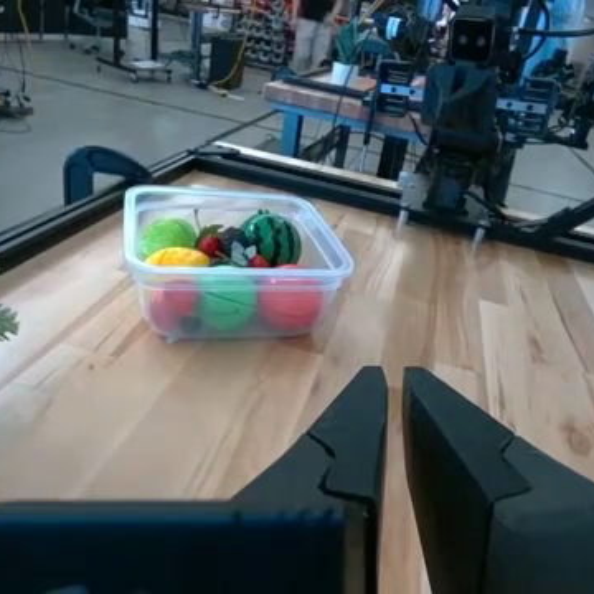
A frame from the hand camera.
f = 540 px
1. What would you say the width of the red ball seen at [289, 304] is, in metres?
Roughly 0.05m
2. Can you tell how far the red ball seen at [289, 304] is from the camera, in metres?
Roughly 0.40m
